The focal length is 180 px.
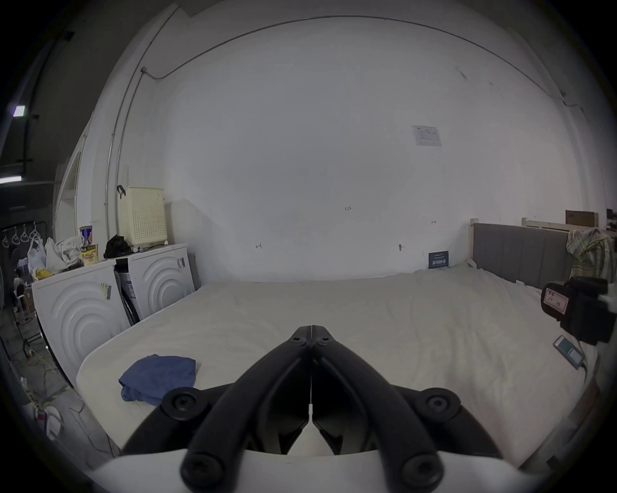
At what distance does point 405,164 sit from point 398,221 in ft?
1.295

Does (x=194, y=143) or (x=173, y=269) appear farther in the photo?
(x=194, y=143)

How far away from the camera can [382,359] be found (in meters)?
0.414

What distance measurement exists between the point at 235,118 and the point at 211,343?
153.3cm

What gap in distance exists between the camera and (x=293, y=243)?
4.034 feet

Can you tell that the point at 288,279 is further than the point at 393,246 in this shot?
Yes

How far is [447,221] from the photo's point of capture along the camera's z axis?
1.050 meters

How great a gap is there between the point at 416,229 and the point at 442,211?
24.5 cm

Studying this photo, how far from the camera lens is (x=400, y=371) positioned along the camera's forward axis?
357mm

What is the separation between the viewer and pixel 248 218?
49.44 inches

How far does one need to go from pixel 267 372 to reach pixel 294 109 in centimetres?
148.2

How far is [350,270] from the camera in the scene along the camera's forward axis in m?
1.196

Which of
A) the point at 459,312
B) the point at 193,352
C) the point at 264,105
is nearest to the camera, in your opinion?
the point at 193,352

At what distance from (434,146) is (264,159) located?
1241mm

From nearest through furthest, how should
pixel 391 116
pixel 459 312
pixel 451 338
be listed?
pixel 451 338
pixel 459 312
pixel 391 116

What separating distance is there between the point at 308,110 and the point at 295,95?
0.191 metres

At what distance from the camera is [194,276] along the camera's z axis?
4.616 ft

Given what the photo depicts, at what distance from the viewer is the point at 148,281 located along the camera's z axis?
82.5cm

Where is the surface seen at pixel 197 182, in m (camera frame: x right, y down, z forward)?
(-0.921, -0.537, 1.282)

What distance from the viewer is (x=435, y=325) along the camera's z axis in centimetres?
49.6

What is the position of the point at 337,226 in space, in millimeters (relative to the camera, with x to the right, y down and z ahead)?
(188, -136, 1172)

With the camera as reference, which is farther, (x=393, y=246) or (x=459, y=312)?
(x=393, y=246)

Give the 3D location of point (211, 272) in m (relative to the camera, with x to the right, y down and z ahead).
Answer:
(-0.799, 0.211, 1.369)
